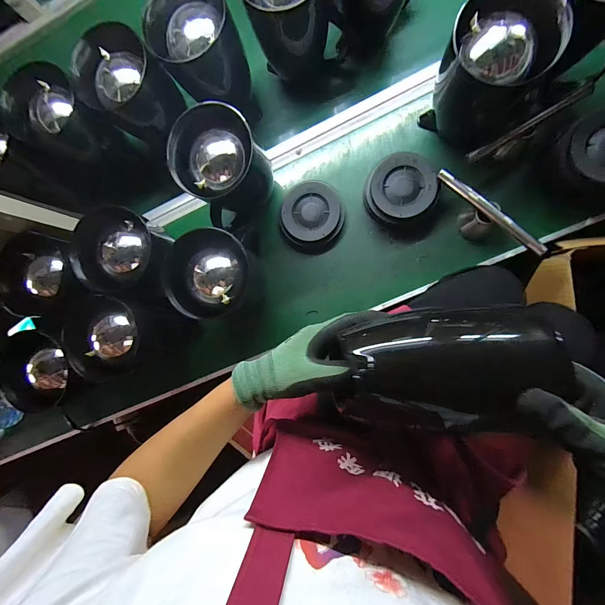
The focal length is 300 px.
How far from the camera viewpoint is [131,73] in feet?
1.575

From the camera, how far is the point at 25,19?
2.249 ft

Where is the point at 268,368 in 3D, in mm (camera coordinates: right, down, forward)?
(-36, 70, 318)

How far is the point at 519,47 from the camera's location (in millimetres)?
383

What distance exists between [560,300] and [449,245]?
20.4 cm

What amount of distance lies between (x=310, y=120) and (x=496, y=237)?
434 mm

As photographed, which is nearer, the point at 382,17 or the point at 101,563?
the point at 101,563

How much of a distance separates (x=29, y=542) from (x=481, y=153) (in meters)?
0.688

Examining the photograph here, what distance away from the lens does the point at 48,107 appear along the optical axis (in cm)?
49.9

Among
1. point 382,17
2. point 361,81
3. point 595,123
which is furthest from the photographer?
point 361,81

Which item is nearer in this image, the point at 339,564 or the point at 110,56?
the point at 339,564

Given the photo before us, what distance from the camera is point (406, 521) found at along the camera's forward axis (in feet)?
0.730

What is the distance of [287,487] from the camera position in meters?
0.241

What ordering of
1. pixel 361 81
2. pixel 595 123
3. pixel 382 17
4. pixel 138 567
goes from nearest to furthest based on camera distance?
pixel 138 567, pixel 595 123, pixel 382 17, pixel 361 81

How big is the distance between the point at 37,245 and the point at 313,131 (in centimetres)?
53.1

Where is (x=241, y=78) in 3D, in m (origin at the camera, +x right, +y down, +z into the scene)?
(-0.109, -0.403, 0.544)

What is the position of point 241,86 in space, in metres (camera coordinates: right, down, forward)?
(-0.111, -0.396, 0.555)

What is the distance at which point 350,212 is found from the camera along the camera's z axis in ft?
1.887

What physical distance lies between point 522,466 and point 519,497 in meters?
0.205

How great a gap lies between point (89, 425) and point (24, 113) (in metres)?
0.612

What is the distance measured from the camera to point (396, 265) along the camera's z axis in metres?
0.565

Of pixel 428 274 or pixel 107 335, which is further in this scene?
pixel 428 274

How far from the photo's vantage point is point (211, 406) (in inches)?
12.61
